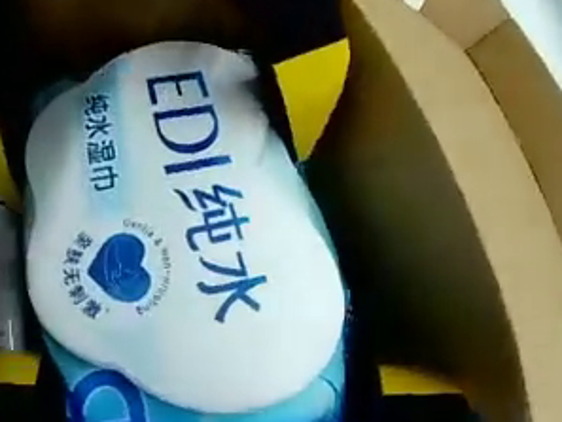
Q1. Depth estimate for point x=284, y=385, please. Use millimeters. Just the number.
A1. 83

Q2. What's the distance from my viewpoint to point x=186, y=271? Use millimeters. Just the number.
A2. 86

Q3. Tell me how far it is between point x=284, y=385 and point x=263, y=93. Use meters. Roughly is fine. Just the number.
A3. 0.08

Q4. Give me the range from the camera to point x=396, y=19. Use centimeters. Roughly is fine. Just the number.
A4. 12

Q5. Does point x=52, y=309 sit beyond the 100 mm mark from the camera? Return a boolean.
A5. False

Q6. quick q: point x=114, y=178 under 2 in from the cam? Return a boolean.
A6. False

